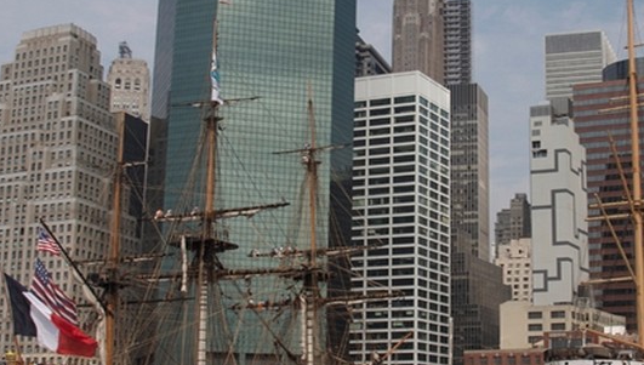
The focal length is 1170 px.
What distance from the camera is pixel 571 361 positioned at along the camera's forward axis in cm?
7214

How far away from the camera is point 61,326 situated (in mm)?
71395

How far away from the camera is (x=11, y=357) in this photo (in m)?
71.2

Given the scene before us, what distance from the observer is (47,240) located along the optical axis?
7510 cm

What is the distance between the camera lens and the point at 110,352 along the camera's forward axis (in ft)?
267

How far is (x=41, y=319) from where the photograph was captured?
7101cm

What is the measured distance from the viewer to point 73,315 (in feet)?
241

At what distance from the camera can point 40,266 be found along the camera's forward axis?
236 feet
